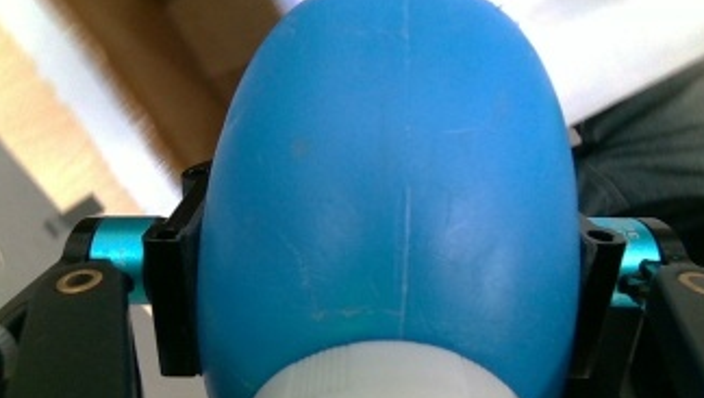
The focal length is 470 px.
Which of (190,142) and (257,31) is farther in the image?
(257,31)

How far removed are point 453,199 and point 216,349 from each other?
43 millimetres

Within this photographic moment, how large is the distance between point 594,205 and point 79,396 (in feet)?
1.89

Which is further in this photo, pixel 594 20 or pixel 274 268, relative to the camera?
pixel 594 20

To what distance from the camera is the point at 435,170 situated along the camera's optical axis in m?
0.07

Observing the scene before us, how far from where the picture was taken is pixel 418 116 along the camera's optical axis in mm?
72

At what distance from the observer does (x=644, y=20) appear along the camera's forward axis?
39.4 cm

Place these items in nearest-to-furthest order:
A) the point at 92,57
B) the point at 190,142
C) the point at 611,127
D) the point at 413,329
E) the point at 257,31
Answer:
the point at 413,329, the point at 92,57, the point at 190,142, the point at 257,31, the point at 611,127

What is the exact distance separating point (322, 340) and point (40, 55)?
246 mm

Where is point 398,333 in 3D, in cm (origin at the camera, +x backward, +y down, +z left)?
(-6.6, 1.8, -0.6)

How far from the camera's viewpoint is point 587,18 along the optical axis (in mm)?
390

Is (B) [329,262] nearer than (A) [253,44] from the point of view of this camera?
Yes

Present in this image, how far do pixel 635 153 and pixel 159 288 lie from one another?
0.57m

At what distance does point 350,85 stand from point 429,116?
1.3 centimetres

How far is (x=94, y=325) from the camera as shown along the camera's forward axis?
0.06 m

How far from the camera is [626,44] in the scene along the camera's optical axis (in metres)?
0.40

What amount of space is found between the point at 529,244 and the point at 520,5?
365mm

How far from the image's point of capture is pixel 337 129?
72 mm

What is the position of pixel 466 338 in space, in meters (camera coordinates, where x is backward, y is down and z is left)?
(-0.067, 0.019, -0.016)

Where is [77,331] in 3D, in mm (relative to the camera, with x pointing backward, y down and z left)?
(-61, 18, 37)

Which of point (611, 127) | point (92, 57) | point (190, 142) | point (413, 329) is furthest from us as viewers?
point (611, 127)

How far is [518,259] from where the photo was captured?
0.236 ft

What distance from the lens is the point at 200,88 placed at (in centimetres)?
36.5
